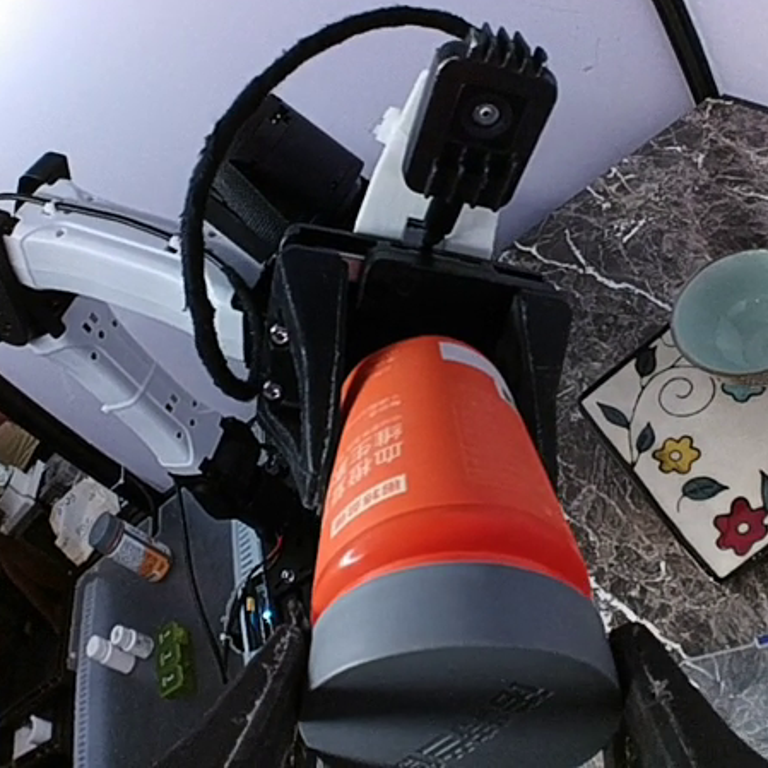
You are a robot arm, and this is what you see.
You're trying to reach the flowered tile. Move left or right? Answer: Right.
Tell me whether the jaws would still fall short of the flowered tile once pushed 20 inches along their axis. Answer: No.
